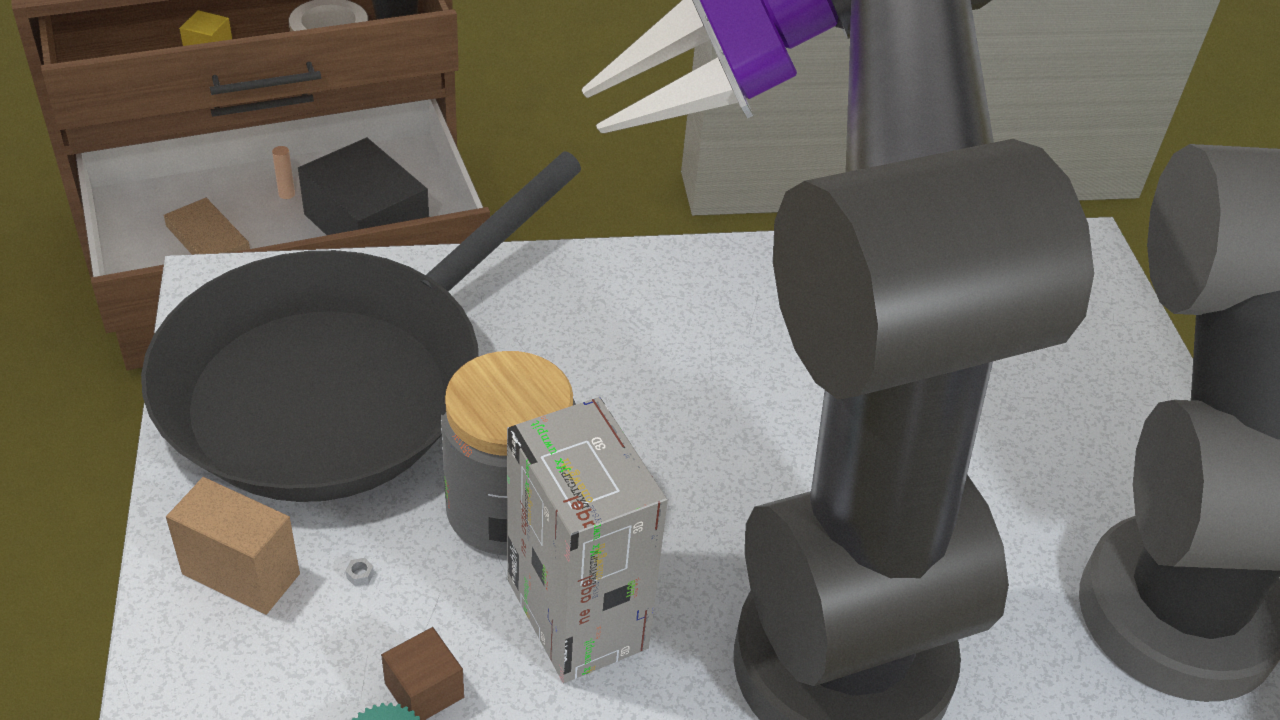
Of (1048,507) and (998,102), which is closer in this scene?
(1048,507)

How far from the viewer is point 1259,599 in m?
0.894

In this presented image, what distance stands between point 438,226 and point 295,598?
112.5 cm

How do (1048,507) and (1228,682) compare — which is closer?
(1228,682)

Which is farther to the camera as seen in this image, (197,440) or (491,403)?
(197,440)

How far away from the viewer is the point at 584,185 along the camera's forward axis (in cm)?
260.9

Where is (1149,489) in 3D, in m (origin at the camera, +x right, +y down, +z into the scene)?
(0.322, 0.082, 0.887)

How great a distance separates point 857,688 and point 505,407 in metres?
0.281

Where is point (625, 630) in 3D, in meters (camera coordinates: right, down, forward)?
(-0.009, 0.172, 0.891)

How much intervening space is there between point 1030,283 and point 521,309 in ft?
1.809

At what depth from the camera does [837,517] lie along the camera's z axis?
2.552ft

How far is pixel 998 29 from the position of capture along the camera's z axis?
235.9cm

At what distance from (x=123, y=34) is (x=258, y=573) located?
1381 millimetres

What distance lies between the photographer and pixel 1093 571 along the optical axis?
951mm

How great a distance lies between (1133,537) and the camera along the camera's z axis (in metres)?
0.970

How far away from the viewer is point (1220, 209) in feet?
2.647

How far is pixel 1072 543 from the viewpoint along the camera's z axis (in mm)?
1008
